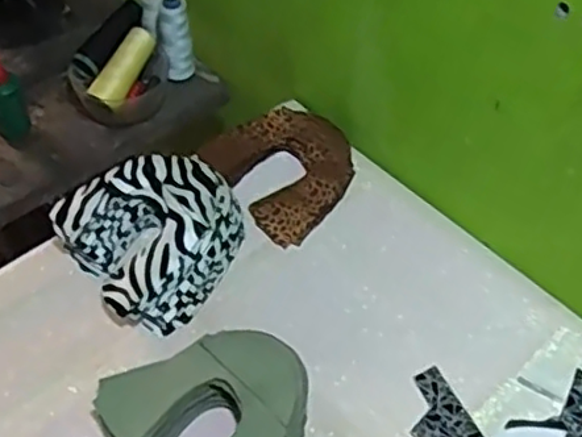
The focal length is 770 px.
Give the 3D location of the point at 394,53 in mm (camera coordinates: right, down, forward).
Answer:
(106, -171, 804)

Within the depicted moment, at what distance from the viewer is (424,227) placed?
2.783 ft

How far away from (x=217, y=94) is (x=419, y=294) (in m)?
0.393

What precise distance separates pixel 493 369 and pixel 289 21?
0.447m

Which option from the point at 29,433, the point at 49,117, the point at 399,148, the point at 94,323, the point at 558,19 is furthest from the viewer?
the point at 49,117

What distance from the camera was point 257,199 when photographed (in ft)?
2.822

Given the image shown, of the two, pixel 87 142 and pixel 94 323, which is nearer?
pixel 94 323

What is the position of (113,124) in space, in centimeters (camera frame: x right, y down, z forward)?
(-21.6, -11.5, 92.9)

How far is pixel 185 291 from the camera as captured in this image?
0.763m

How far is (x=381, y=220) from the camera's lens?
0.851m

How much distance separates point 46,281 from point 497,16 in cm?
50.4

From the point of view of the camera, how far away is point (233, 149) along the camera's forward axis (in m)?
0.883

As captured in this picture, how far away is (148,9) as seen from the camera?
96.1 cm

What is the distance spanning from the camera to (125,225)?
80.1 cm

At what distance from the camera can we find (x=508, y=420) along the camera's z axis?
0.703 metres

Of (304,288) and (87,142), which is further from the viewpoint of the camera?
(87,142)

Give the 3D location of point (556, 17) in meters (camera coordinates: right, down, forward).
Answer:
(0.210, -0.159, 0.625)

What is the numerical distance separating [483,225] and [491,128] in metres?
0.125

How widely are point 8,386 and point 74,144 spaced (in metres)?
0.318

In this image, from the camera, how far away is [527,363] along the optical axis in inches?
29.36

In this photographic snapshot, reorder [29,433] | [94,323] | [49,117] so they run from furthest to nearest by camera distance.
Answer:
[49,117], [94,323], [29,433]

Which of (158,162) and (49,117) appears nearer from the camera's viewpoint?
(158,162)

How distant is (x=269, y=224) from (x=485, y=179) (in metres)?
0.229
